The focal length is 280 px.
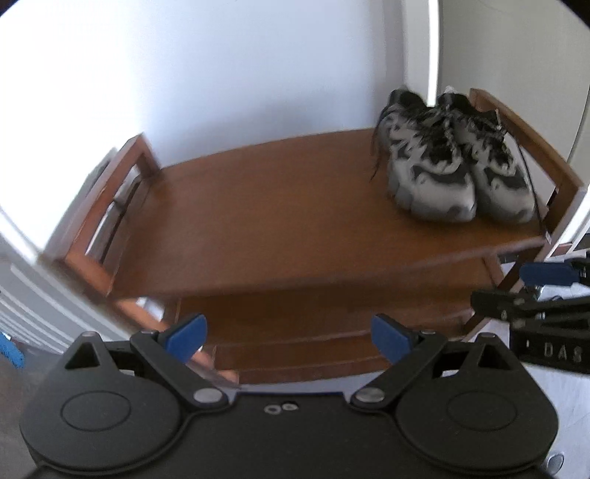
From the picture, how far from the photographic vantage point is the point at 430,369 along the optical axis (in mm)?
75

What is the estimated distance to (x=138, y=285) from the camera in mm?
313

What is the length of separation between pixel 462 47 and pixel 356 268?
3.553ft

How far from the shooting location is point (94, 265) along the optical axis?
11.26 inches

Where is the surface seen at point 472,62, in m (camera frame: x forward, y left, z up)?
(0.694, -0.708, 0.741)

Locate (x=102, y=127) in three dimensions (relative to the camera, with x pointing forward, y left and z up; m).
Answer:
(0.390, 0.361, 0.239)

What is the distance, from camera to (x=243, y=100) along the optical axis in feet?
1.56

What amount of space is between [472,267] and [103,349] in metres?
0.56

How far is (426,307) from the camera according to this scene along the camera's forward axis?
42.3 cm

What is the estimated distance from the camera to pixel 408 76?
0.42 m

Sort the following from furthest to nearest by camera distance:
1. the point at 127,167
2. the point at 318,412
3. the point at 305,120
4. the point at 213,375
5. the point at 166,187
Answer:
1. the point at 213,375
2. the point at 305,120
3. the point at 166,187
4. the point at 127,167
5. the point at 318,412

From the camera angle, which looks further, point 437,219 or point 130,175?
point 130,175

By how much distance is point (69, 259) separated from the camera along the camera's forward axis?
244 mm

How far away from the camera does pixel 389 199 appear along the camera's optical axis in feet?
1.08

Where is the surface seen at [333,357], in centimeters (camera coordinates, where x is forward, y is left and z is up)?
(58.4, -9.4, -23.7)

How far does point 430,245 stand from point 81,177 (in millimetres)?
531

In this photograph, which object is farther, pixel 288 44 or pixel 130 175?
pixel 130 175

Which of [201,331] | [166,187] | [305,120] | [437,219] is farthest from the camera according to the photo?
[305,120]

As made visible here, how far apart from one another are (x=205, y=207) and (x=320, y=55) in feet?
1.15

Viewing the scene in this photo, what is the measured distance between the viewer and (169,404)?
2.10 inches

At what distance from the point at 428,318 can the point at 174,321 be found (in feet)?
1.51

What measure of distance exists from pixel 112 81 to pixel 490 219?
2.310 ft

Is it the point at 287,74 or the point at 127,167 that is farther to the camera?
the point at 287,74
